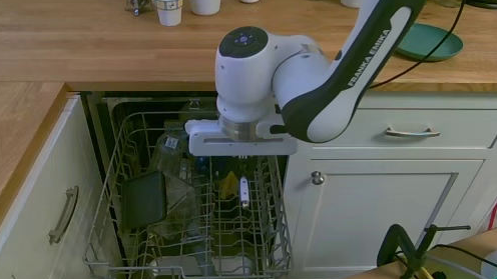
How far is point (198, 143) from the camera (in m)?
0.71
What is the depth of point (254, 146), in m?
0.71
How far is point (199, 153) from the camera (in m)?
0.73
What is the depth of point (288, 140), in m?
0.69
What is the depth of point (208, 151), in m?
0.72
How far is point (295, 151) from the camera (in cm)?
71.0
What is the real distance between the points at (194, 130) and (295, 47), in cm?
22.3
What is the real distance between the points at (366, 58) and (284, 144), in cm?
25.8
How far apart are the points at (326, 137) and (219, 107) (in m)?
0.18
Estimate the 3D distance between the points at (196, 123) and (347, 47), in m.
0.29
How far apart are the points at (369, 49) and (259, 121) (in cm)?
21.2
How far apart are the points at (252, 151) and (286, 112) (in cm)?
18.4
